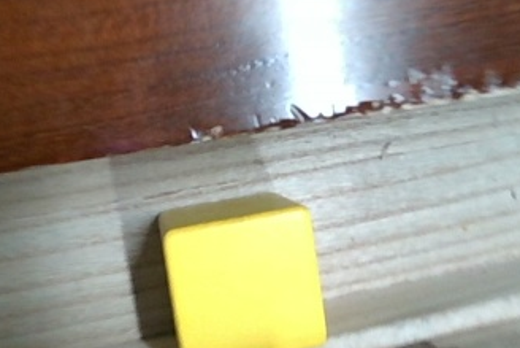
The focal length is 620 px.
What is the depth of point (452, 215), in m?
0.26
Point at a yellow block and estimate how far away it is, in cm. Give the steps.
Position in the image: (243, 266)
Endpoints: (170, 293), (317, 268)
Apparent size = sqrt((317 - 170)^2 + (293 - 268)^2) = 149 px
Actual size ≈ 5.0 cm
Depth = focal length * actual size / apparent size = 620 * 5.0 / 149 = 20.8 cm
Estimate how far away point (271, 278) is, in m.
0.21
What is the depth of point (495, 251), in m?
0.27
